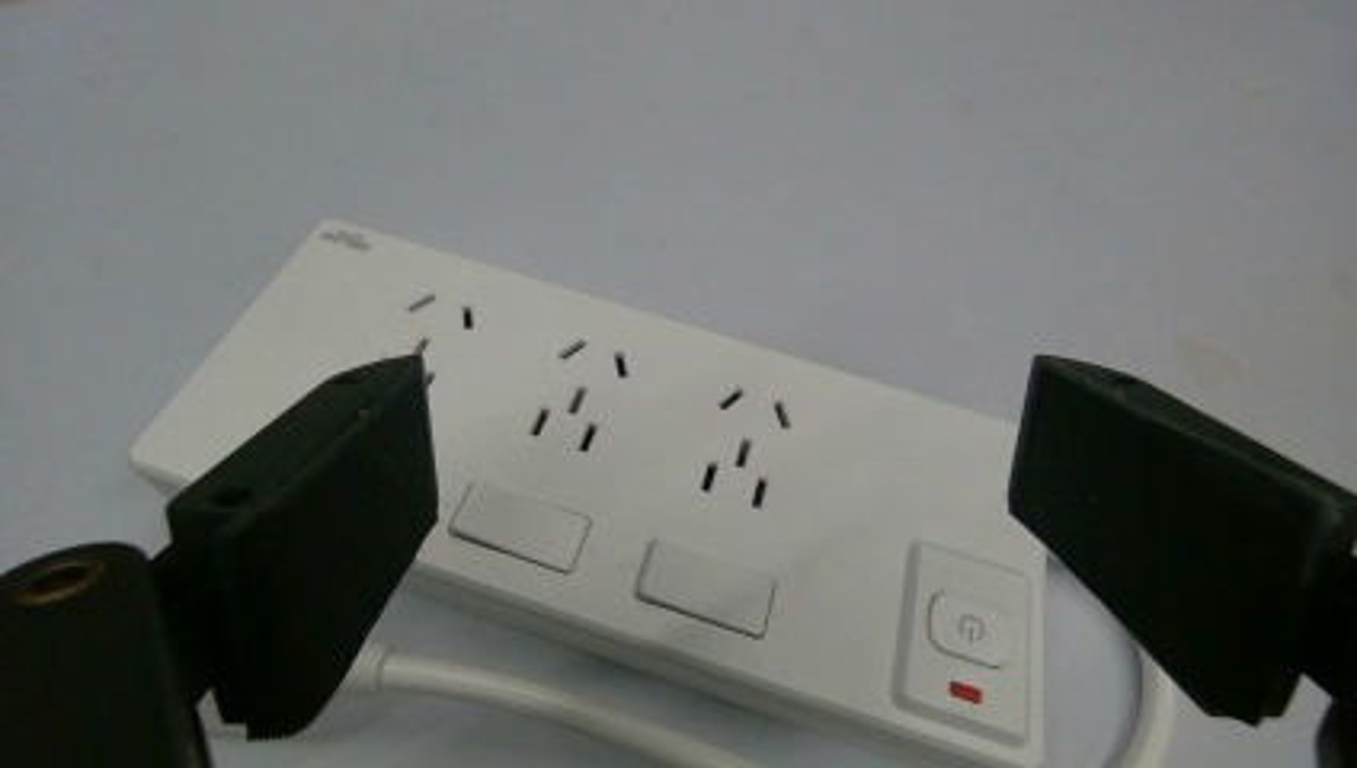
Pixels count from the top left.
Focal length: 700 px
(1) Is it true or false that the switch lies on the side of the white power strip opposite the right?
Solution: False.
(2) If this photo were rotated 180 degrees, would the switch end up right of centre?
Solution: No.
(3) If the photo were a map with north at the top, would the switch be south of the white power strip?
Solution: Yes.
